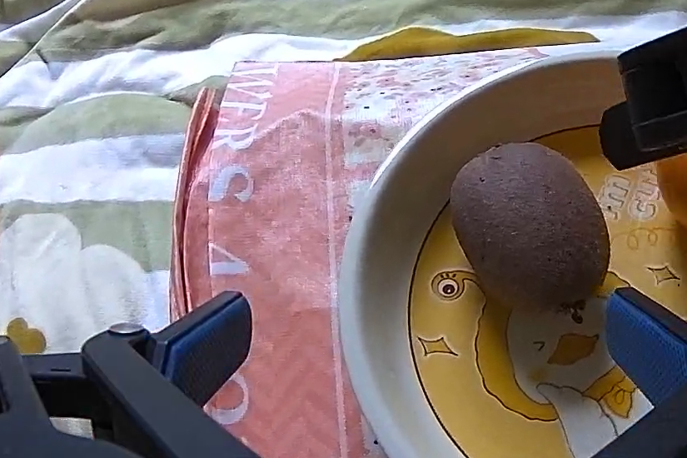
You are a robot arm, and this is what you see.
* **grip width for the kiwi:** 2 inches.
